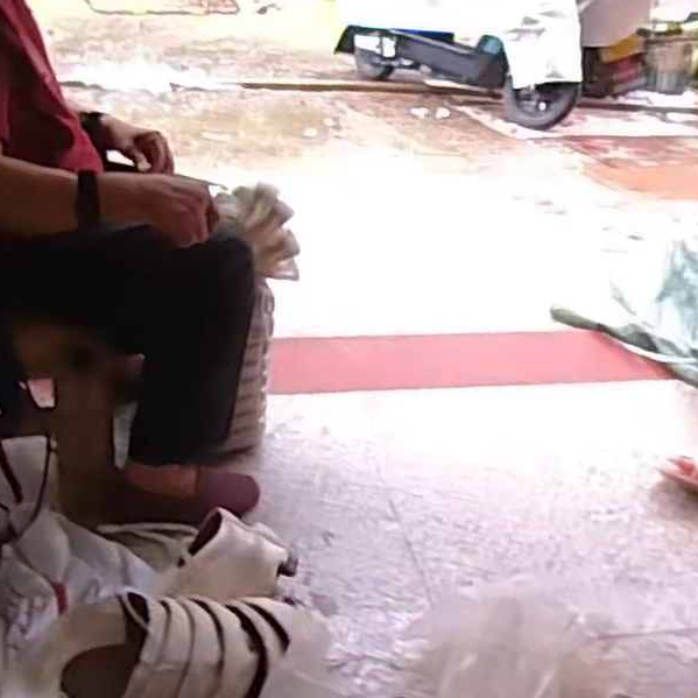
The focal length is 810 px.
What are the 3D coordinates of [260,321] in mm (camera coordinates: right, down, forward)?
(-142, -45, 1279)

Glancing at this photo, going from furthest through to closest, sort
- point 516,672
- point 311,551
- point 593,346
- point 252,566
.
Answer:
point 593,346
point 311,551
point 252,566
point 516,672

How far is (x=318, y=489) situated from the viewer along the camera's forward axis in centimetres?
134.3

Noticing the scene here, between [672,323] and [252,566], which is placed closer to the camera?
[252,566]

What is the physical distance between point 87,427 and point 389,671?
1.758ft

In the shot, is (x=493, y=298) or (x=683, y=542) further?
(x=493, y=298)

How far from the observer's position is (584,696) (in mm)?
1048

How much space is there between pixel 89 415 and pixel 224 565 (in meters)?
0.310

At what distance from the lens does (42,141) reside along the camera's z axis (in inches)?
40.14

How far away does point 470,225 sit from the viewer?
2830mm

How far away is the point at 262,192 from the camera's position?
1.238 meters

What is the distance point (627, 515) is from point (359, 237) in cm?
135.1

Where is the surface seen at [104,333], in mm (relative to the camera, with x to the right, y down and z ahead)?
(-349, -21, 1123)

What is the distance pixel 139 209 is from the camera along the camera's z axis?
93.5cm

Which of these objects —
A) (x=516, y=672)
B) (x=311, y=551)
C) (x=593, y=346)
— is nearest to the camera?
(x=516, y=672)

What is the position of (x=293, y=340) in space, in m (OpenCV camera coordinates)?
(-0.132, -0.020, 1.870)

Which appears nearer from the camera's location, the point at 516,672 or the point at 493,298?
the point at 516,672

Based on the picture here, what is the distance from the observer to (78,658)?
94.2cm

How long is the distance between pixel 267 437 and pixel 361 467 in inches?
6.76

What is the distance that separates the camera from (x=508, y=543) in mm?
1284

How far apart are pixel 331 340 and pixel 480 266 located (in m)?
0.577

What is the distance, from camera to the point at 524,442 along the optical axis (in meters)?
1.496

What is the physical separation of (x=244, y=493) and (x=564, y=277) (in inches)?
47.56
